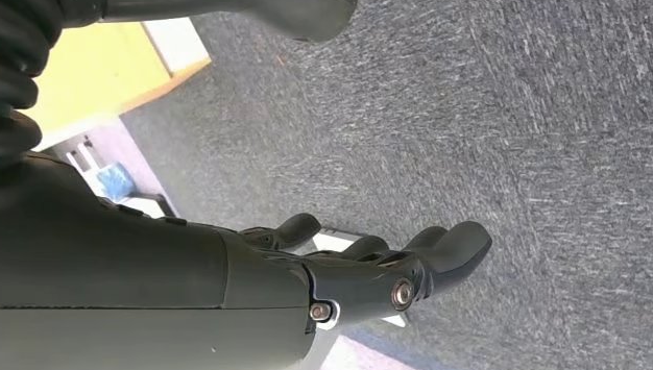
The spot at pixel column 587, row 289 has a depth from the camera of 31.9 inches.
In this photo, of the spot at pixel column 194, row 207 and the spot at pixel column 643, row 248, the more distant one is the spot at pixel column 194, row 207.
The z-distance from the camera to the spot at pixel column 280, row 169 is 56.8 inches.
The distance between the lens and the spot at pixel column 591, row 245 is 29.5 inches.
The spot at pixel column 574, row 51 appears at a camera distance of 23.6 inches.
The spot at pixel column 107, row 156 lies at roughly 126.7 inches from the camera.
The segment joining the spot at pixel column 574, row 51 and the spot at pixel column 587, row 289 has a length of 18.2 inches.
